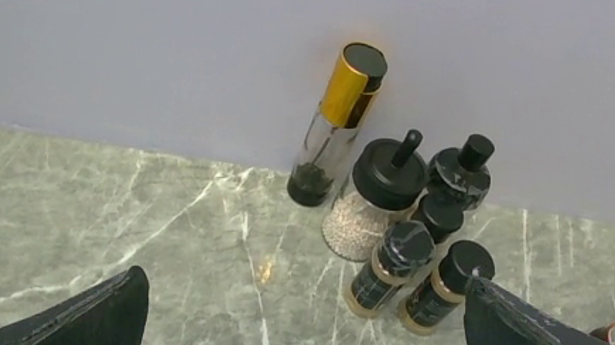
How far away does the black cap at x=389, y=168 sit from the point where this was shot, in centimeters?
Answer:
~46 centimeters
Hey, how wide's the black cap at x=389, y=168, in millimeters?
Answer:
~66 millimeters
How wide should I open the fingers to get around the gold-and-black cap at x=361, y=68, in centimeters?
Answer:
~4 centimeters
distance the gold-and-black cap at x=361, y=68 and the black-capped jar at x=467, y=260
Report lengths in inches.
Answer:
~7 inches
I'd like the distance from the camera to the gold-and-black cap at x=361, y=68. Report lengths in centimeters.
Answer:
~43 centimeters
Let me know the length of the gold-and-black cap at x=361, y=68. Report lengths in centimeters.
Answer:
~7 centimeters
